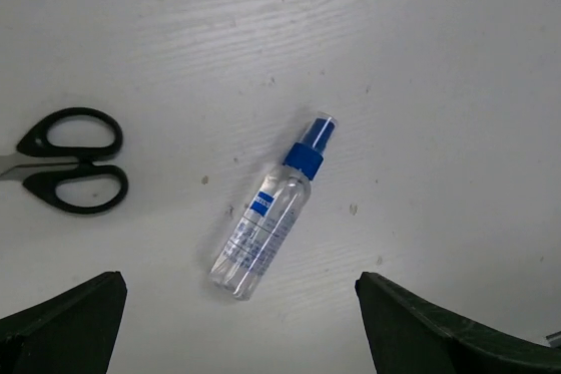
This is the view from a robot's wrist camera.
In the image, going from the bottle to the black-handled scissors, is the direction up or down? Format: JSON
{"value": "up"}
In the frame, are the gripper jaws left or right of the black-handled scissors? Format: JSON
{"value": "right"}
left or right: which way does the bottle go to reach the black-handled scissors? Format: JSON
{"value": "left"}
